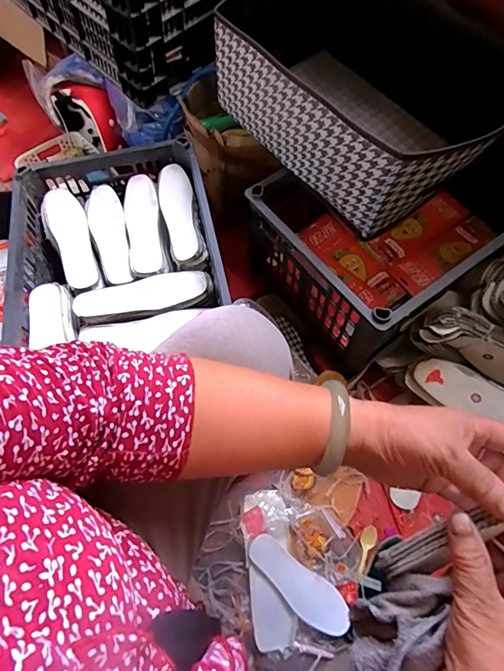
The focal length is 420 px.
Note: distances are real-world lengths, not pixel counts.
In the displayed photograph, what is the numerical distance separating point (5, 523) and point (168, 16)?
31.83 inches

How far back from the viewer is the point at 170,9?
2.216 ft

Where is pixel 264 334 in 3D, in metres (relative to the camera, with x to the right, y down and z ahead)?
(0.010, -0.003, 0.403)

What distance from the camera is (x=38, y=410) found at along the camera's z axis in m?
0.252

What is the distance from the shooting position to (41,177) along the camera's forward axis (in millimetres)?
766

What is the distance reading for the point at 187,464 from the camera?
12.82 inches

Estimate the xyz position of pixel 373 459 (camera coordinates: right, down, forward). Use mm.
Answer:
(88, 90, 332)

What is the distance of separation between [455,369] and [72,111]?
3.602 feet

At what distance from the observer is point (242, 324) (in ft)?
1.307

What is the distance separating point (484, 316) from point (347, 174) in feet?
1.084

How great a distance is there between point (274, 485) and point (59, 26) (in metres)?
1.040

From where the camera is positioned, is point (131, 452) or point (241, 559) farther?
point (241, 559)

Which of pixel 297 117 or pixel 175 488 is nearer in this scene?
pixel 175 488

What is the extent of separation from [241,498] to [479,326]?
1.620 feet

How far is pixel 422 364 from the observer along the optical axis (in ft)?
2.535

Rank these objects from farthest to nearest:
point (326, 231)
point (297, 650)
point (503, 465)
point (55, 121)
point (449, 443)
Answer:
point (55, 121), point (326, 231), point (297, 650), point (503, 465), point (449, 443)

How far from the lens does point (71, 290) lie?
0.727 m

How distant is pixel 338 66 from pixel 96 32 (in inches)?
19.21

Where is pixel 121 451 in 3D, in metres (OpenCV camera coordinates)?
(-0.096, 0.082, 0.310)

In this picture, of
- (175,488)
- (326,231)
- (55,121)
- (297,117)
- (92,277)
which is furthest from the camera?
(55,121)

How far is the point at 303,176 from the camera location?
0.702 meters

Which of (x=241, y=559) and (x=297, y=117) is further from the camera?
(x=241, y=559)

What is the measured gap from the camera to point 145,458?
31.2 cm
